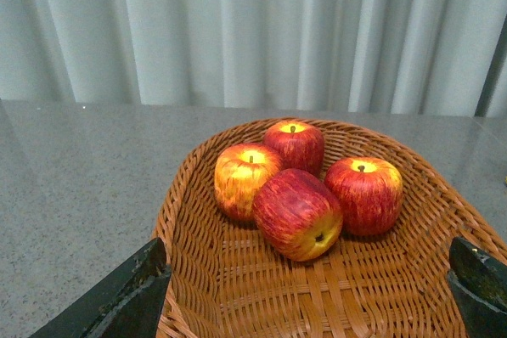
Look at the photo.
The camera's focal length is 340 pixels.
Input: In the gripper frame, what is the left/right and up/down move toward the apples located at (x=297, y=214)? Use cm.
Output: 1.0 to the right, then 8.5 down
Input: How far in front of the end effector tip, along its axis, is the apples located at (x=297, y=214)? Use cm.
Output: 12.6
